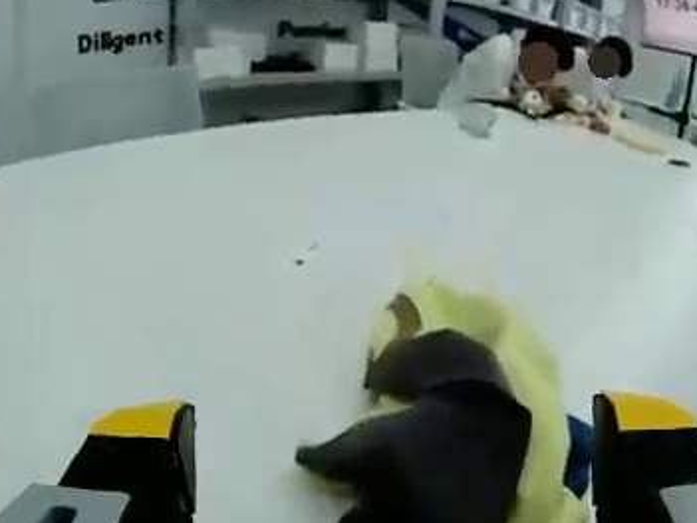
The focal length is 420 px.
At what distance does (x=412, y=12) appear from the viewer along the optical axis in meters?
2.75

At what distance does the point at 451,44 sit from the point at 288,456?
230.9 centimetres

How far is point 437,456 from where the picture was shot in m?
0.17

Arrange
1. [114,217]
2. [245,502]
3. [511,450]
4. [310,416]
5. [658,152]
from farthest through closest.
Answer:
[658,152] > [114,217] > [310,416] > [245,502] > [511,450]

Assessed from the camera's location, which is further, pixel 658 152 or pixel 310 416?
pixel 658 152

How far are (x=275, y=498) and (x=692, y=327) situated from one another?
46.1 centimetres

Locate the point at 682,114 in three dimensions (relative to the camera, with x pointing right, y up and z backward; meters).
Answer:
(1.652, 0.695, -1.511)

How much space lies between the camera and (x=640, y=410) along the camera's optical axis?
82 millimetres

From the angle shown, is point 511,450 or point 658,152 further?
point 658,152

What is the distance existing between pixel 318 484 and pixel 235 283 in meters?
0.23

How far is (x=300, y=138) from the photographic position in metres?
0.87

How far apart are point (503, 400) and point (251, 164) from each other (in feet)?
2.06

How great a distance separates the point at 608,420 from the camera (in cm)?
8.6

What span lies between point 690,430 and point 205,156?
0.79 metres

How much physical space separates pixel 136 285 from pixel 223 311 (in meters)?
0.11

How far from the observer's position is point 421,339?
28.2cm

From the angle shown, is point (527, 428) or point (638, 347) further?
point (638, 347)

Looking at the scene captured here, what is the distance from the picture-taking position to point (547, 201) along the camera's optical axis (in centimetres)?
64.7

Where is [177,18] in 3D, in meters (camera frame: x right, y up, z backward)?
(-1.037, 1.349, -1.999)

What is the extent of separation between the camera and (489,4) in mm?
2404

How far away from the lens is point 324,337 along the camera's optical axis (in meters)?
0.36

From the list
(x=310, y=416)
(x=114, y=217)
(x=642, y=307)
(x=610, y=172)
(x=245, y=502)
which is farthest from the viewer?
(x=610, y=172)

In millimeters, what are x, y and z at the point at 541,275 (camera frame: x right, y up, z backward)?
(224, -20, -458)
